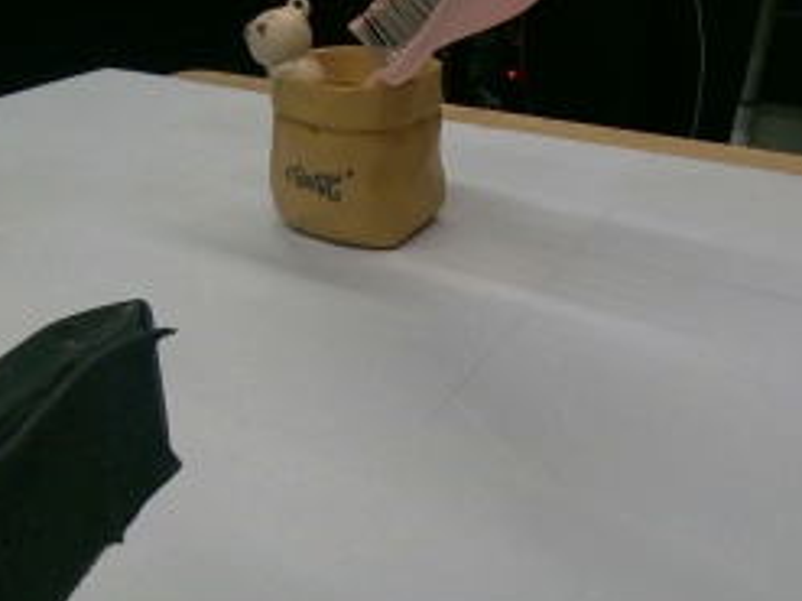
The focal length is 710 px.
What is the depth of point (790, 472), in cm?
20.7
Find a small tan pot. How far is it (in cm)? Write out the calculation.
Pixel: (358, 183)
Edges: (274, 146), (436, 146)
Size in the image = 436 - 274 = 162 px
Real size ≈ 7.5 cm
Depth = focal length * real size / size in the image = 710 * 7.5 / 162 = 32.9 cm
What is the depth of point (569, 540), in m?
0.187
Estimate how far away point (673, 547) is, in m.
0.185
